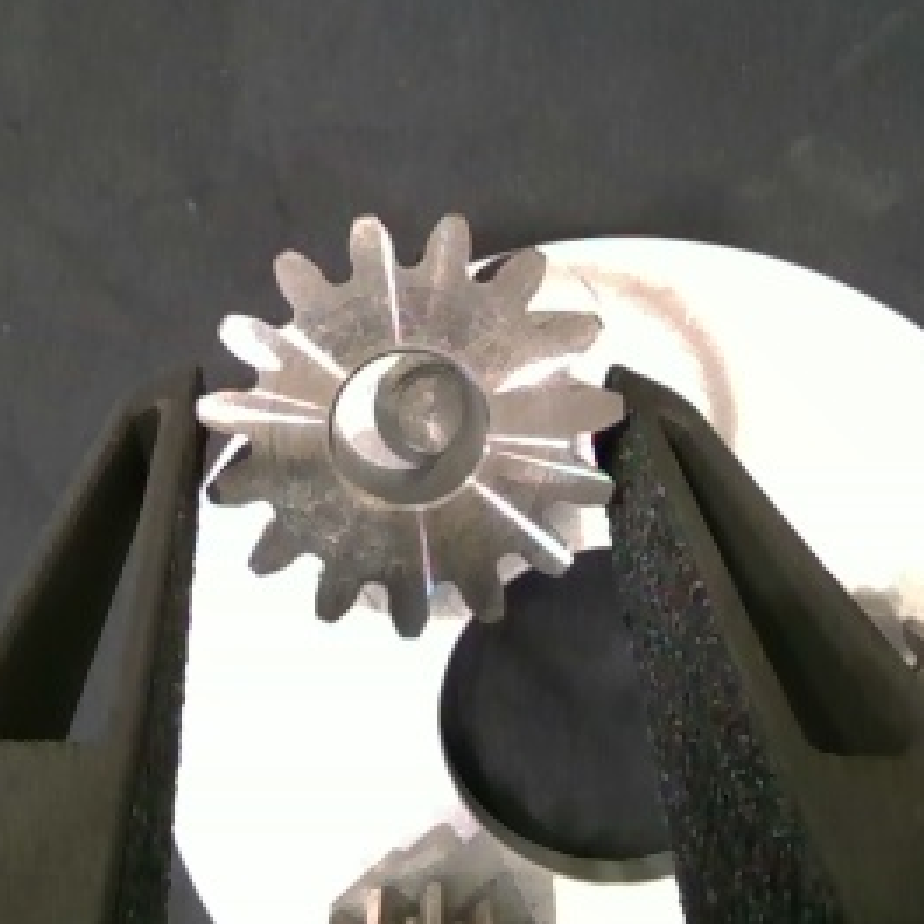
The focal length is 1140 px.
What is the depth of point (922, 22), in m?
0.158
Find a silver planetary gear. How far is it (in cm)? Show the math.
Pixel: (418, 418)
Opposite edges: (369, 217), (446, 587)
Size in the image = √((446 − 369)² + (587 − 217)²) = 378 px
Real size ≈ 3.7 cm
Distance = focal length × real size ÷ size in the image = 1140 × 3.7 ÷ 378 = 11.2 cm
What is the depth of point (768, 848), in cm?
7.7
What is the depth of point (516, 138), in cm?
16.5
